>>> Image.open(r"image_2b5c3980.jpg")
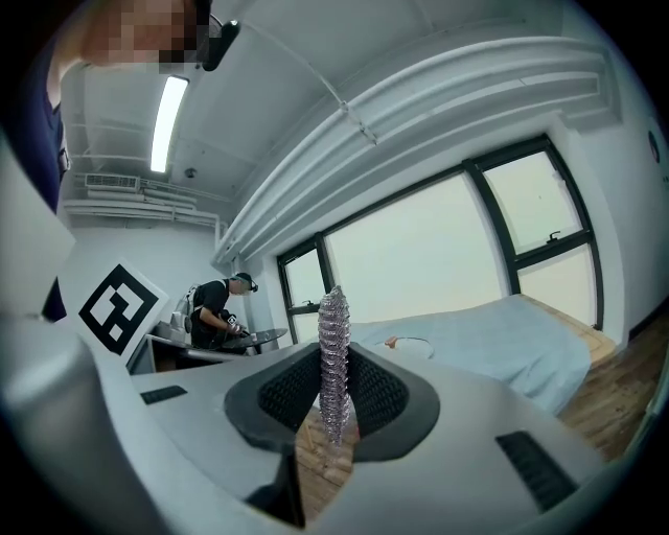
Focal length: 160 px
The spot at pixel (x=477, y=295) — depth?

3.2 feet.

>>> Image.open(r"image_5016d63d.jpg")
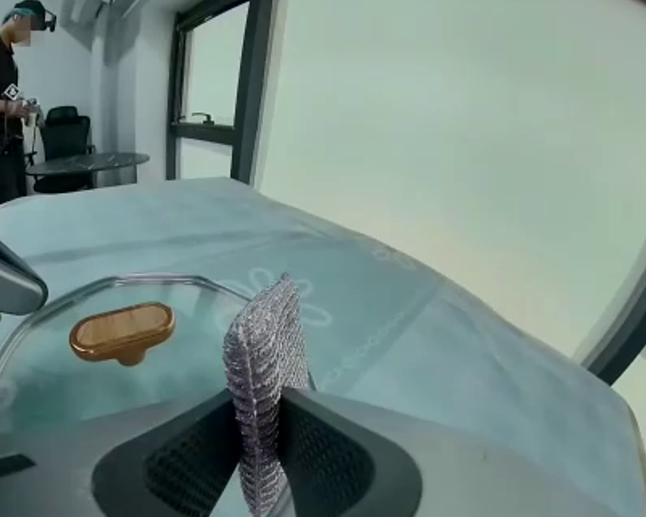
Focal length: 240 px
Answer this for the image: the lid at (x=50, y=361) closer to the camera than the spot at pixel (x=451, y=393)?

Yes.

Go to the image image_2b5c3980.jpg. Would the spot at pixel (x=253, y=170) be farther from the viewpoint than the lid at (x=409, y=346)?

Yes.

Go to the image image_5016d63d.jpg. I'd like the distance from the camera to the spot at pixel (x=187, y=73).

4.4 feet.

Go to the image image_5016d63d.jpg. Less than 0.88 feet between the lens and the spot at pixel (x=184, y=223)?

No.

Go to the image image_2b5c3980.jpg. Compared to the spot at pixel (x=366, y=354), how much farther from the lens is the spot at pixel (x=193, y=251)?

7.3 feet.

